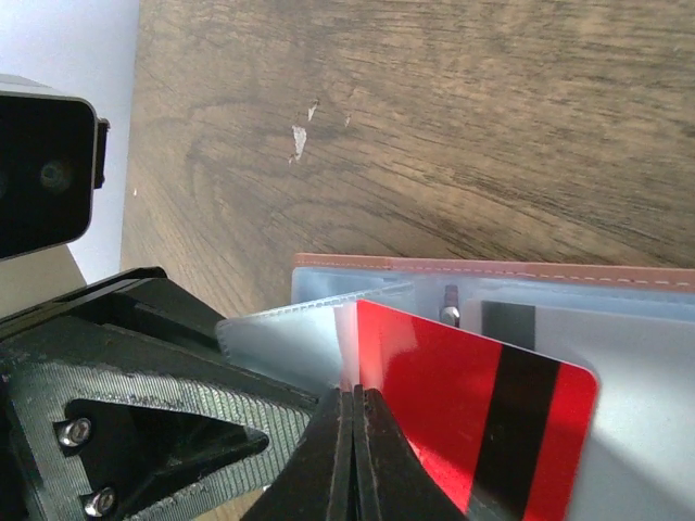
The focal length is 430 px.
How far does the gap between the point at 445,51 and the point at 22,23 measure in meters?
0.489

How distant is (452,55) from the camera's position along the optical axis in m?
0.113

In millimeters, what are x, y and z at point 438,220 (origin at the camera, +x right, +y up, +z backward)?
(26, 11, -119)

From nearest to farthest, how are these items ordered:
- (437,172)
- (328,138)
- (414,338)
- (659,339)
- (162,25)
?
(659,339) < (414,338) < (437,172) < (328,138) < (162,25)

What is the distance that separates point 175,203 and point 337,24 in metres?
0.214

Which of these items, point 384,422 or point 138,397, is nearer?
point 384,422

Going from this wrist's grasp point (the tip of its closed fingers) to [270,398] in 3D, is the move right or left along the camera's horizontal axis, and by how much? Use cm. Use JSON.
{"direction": "left", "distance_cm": 1.9}

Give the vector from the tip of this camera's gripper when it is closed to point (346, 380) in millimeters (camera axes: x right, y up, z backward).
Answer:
(-1, 5, -9)

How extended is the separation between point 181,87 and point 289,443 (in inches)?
11.23

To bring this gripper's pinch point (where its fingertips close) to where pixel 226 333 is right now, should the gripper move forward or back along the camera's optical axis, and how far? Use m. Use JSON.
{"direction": "forward", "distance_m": 0.022}

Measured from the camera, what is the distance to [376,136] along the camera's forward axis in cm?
13.8

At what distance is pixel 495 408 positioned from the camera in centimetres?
8.7

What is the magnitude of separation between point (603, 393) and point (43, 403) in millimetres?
118

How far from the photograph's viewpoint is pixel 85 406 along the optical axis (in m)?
0.104

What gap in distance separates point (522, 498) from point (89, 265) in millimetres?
589

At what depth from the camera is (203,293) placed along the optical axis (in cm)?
27.4

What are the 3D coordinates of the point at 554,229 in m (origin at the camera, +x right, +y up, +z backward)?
(0.046, 0.007, -0.093)

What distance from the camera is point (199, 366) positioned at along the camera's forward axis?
0.337ft

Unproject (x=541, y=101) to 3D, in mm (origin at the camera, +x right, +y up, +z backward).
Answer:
(44, 36, -94)

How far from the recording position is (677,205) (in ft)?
0.246

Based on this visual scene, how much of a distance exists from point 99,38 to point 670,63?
53.1 centimetres

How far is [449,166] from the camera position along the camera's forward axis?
0.378ft

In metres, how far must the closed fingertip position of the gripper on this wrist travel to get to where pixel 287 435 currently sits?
0.017

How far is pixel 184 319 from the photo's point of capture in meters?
0.125

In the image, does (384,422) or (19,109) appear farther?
(19,109)

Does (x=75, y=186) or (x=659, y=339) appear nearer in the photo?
(x=659, y=339)

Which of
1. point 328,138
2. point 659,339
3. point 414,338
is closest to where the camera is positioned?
point 659,339
